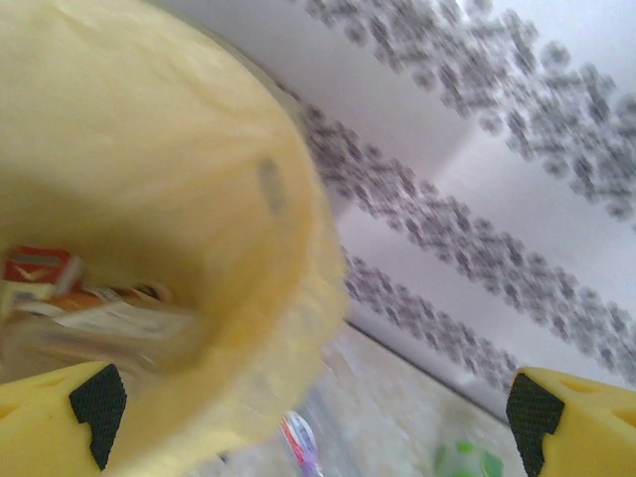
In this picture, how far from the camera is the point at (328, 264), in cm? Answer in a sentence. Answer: In camera coordinates, the point at (328, 264) has a depth of 18.2 cm.
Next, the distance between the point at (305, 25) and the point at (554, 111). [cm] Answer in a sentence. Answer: The estimated distance from the point at (554, 111) to the point at (305, 25) is 18.9 cm.
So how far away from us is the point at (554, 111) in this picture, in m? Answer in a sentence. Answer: The point at (554, 111) has a depth from the camera of 0.266 m.
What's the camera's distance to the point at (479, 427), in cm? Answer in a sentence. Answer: In this image, the depth of the point at (479, 427) is roughly 50.6 cm.
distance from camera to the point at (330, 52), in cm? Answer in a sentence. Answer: Along the camera's viewing axis, the point at (330, 52) is 30.1 cm out.
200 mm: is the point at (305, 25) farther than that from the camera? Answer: Yep
